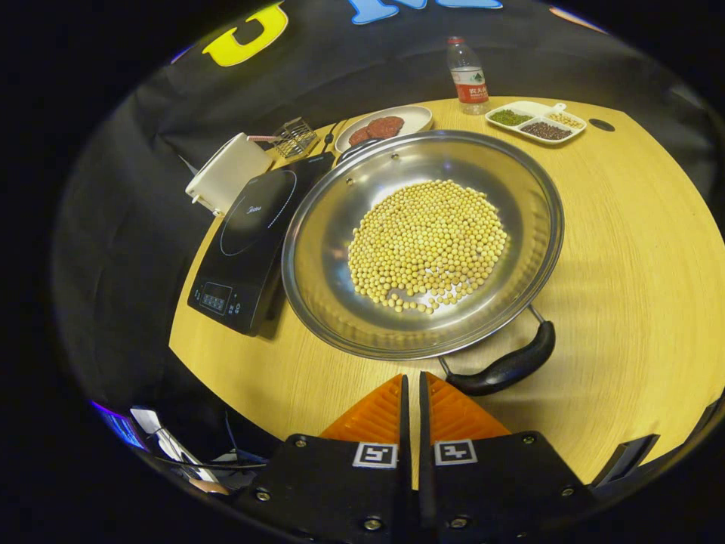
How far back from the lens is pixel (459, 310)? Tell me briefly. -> Somewhere near 20.0 cm.
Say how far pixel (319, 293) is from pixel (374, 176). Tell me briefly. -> Just about 17.6 cm.
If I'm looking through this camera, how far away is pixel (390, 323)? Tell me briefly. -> Somewhere near 22.0 cm.
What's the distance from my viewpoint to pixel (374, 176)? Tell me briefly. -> Roughly 28.5 cm.
